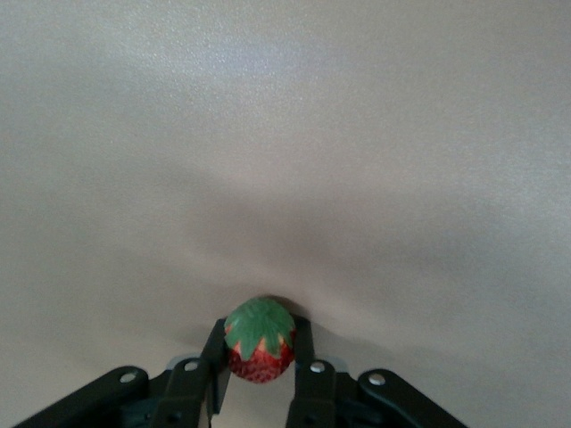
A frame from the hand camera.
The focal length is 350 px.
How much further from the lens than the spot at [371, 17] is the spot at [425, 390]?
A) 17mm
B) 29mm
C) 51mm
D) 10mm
B
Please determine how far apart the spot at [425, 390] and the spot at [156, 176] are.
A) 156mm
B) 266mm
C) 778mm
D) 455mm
A
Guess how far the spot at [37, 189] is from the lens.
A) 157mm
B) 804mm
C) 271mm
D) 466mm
A
